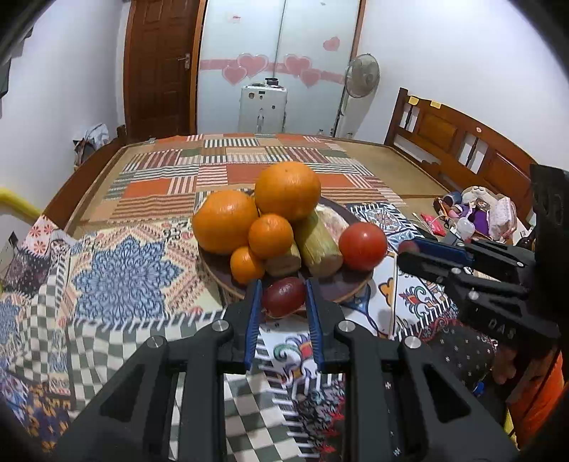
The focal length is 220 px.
which of the striped patchwork mat seen at <213, 170> and the wooden headboard seen at <462, 142> does the camera see from farther away
Probably the wooden headboard.
Find the distance between point <323, 106> and the camera.
197.6 cm or so.
Looking at this photo, is the dark plate seen at <352, 284> or point <420, 107> farther from where the picture was taken?
Point <420, 107>.
Along the viewing direction, how far away is point <401, 305>?
Roughly 20.5 cm.
Estimate the camera's range to the dark red jujube seen at <283, 297>.
It's roughly 11.7 cm from the lens.
How far into the scene is the red tomato seen at <363, 245>, counting from the camera?
18.7 cm.
